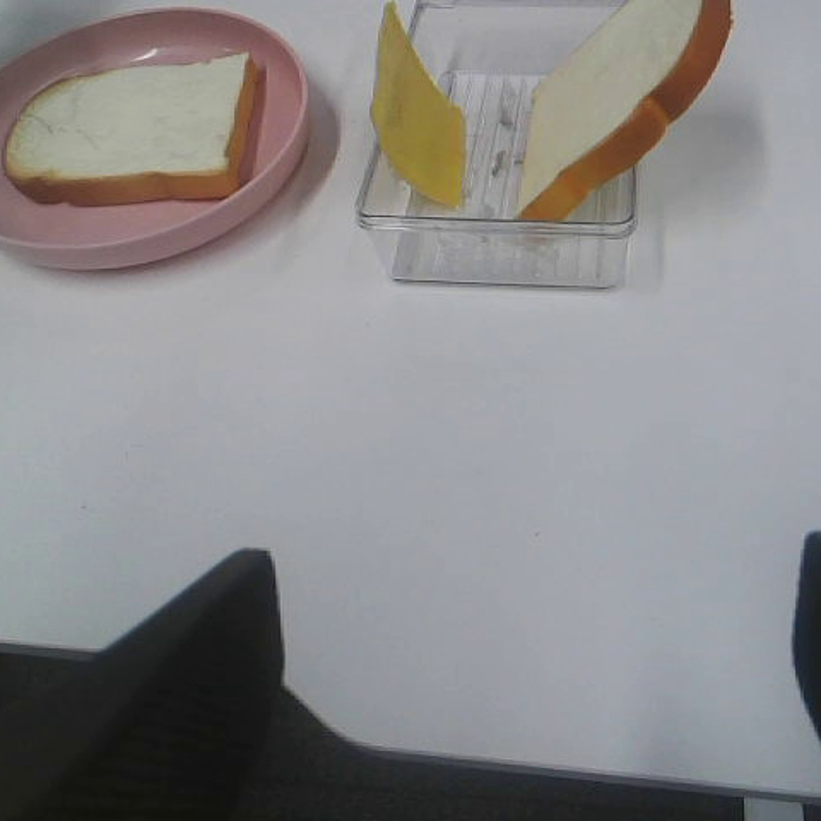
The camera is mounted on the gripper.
**Question:** With a tolerance of 3cm, is the gripper pointed at the cheese slice @ (418, 124)?
**Answer:** No.

**Question:** I need the approach-axis distance from the fingertips to the cheese slice @ (418, 124).
**Answer:** 37.6cm.

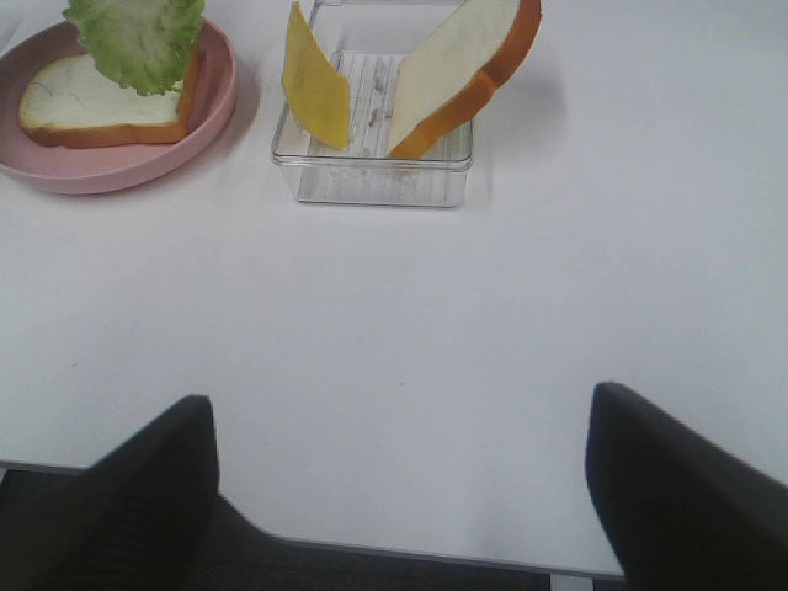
**Question:** With a tolerance of 2.6cm, is the gripper pointed at the cheese slice @ (315, 89)?
**Answer:** No.

**Question:** I need the approach-axis distance from the fingertips to the cheese slice @ (315, 89).
**Answer:** 37.6cm.

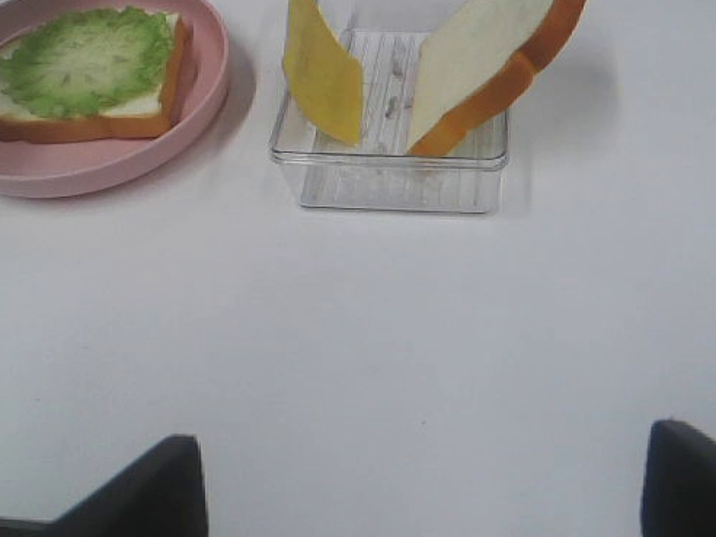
**Question:** With a tolerance of 3cm, is the gripper pointed at the cheese slice @ (322, 73)?
**Answer:** No.

**Question:** I need the approach-axis distance from the fingertips to the cheese slice @ (322, 73).
**Answer:** 37.6cm.

